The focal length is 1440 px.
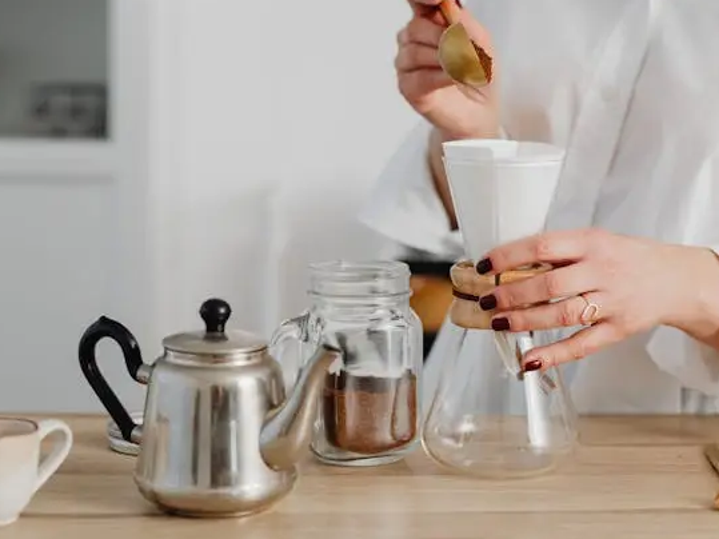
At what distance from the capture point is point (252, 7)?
124 inches

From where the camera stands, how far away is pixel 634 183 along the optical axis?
168 centimetres

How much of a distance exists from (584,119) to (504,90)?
12 cm

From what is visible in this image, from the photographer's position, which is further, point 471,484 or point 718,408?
point 718,408

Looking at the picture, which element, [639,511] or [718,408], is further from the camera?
[718,408]

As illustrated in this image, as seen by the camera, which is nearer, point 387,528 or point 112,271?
point 387,528

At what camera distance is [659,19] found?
1662mm

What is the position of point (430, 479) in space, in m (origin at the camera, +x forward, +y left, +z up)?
(1.24, -0.06, -0.18)

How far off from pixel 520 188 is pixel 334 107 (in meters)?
2.06

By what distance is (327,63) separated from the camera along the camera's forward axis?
316 cm

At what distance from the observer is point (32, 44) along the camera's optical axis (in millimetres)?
2866

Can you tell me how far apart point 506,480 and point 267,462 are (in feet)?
0.80

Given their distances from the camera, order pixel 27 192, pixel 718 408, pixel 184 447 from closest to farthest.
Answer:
pixel 184 447
pixel 718 408
pixel 27 192

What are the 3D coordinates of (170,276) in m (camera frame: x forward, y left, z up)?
(3.05, 0.40, -0.02)

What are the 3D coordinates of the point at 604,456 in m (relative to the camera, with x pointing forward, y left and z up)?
(1.33, -0.23, -0.17)

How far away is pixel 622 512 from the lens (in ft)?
3.81

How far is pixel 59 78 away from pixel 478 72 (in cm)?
168

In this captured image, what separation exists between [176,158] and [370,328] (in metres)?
1.74

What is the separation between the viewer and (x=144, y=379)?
3.88ft

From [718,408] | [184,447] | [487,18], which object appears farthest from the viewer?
[487,18]

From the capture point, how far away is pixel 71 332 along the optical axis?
288 cm

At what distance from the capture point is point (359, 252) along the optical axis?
318cm

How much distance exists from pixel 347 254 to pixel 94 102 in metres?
0.68
